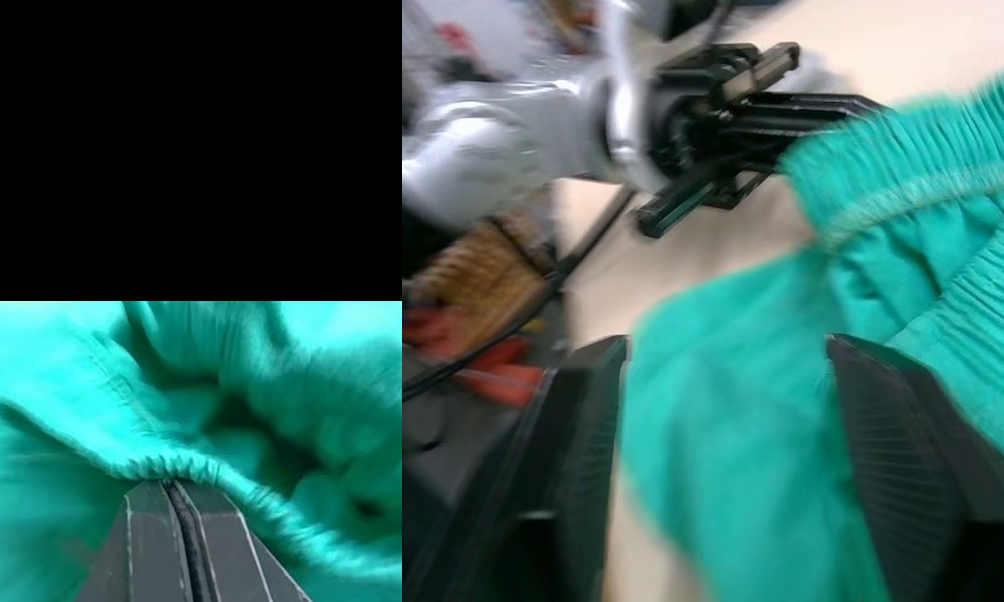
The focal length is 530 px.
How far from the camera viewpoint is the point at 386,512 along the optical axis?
12.3 centimetres

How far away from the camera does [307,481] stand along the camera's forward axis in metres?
0.127

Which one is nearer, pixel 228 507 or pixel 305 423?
pixel 228 507

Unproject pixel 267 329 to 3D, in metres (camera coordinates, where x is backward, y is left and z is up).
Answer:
(-0.120, -0.014, 0.027)

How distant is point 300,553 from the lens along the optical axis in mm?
101

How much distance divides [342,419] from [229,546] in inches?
2.25

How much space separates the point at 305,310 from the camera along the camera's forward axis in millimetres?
126

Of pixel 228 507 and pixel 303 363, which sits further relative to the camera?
pixel 303 363

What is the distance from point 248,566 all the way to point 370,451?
60 mm

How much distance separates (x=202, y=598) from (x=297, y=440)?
66mm

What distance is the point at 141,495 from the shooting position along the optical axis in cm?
8.2

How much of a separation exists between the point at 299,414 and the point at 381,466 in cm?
2.0

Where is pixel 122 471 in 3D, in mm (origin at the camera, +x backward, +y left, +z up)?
(-93, 14, -4)

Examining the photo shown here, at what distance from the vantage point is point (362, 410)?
0.380 ft

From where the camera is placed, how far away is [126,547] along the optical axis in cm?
6.9

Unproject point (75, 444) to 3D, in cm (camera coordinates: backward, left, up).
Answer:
(-9.7, 2.4, 0.1)

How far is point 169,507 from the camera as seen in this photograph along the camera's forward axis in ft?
0.258

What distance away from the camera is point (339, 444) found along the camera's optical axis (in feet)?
0.400
